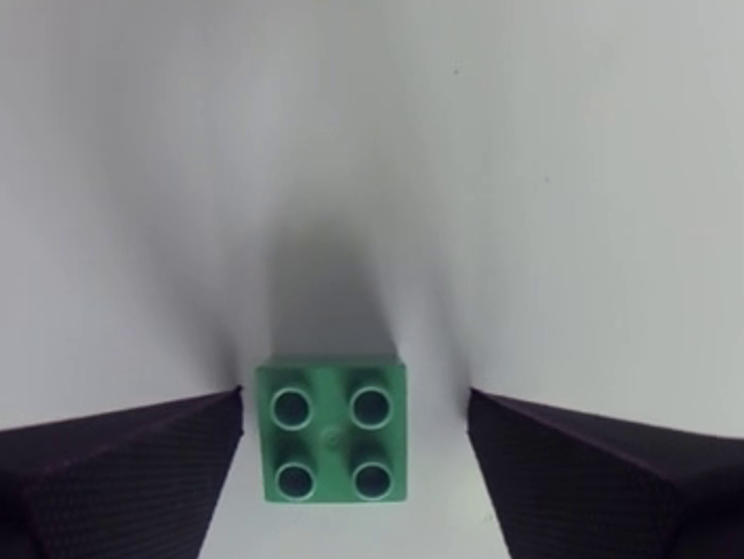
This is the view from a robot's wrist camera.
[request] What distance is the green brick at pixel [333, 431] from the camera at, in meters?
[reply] 0.099 m
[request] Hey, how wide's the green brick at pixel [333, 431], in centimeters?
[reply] 3.2 cm
